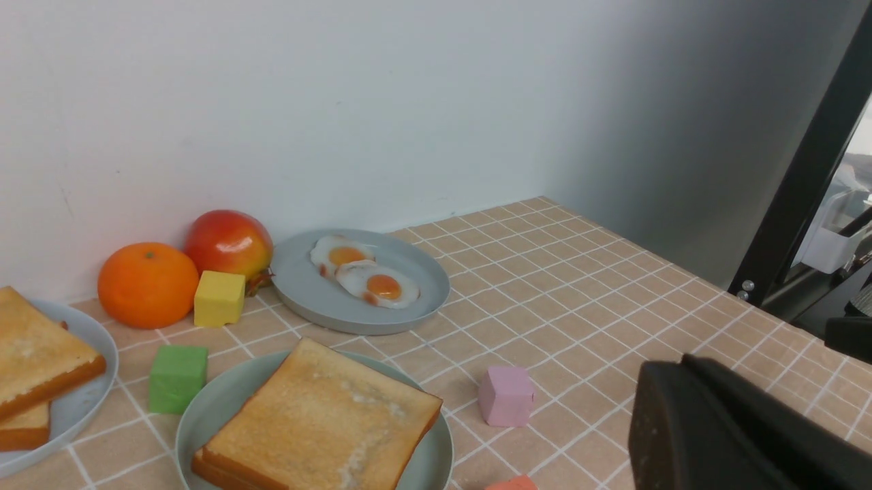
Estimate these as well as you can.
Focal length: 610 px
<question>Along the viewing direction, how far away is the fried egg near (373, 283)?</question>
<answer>about 658 millimetres</answer>
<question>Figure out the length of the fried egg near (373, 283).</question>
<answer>about 90 millimetres</answer>
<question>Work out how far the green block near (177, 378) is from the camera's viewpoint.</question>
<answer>about 451 millimetres</answer>
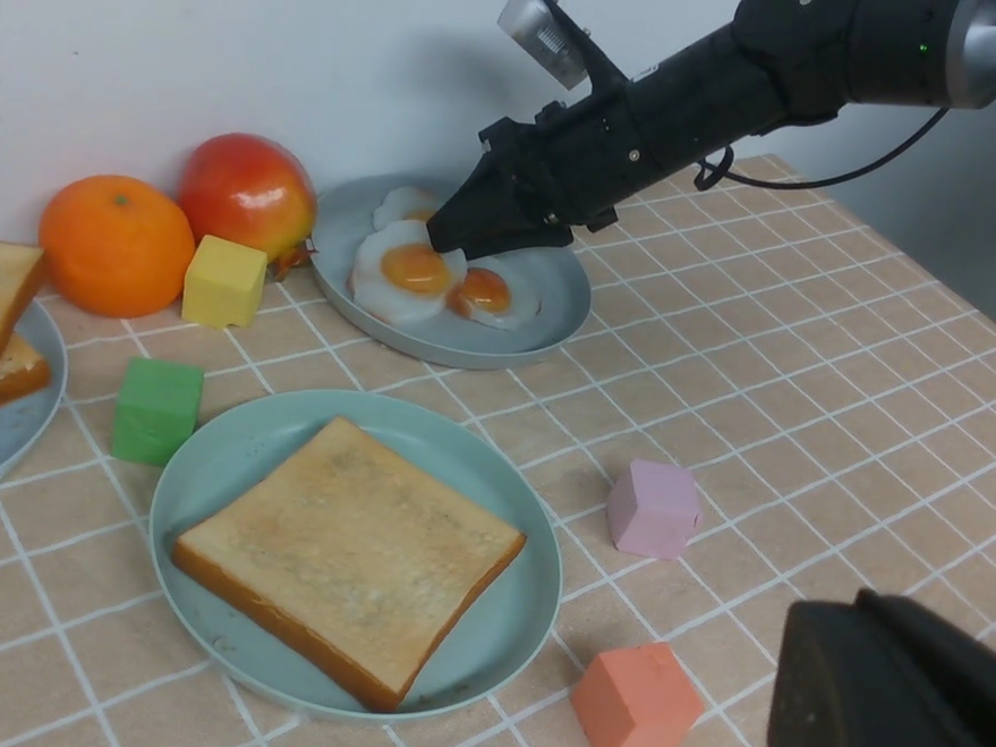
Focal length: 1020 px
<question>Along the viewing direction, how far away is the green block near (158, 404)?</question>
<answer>about 487 millimetres</answer>
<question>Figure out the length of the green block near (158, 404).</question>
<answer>about 52 millimetres</answer>
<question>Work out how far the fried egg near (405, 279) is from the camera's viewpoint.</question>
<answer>about 617 millimetres</answer>
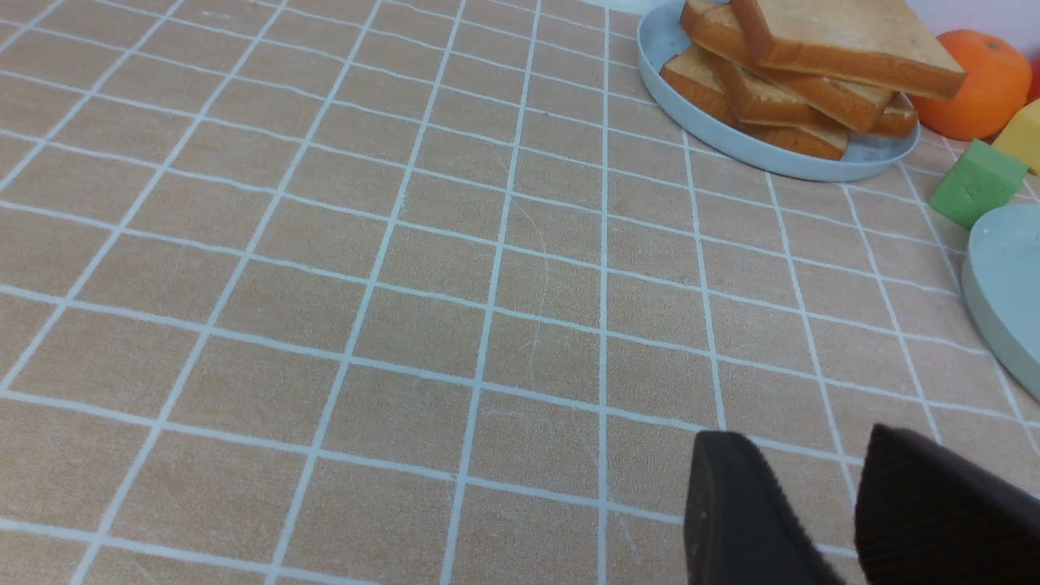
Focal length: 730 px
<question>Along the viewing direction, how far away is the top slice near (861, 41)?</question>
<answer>about 403 millimetres</answer>
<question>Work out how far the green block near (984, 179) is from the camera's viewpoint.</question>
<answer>about 426 millimetres</answer>
